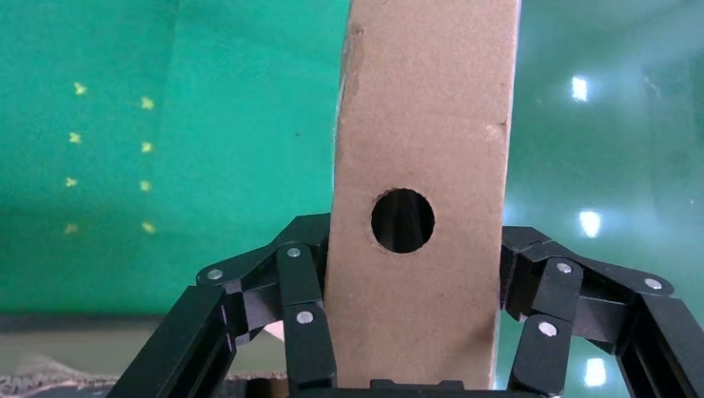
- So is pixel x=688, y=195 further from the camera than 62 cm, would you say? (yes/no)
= Yes
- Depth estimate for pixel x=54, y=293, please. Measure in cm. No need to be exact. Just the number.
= 48
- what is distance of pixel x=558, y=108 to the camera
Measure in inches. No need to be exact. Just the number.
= 33
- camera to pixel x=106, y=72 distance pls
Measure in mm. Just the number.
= 523
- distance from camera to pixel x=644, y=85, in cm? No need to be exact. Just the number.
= 95
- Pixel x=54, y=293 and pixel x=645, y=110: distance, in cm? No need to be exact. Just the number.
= 118
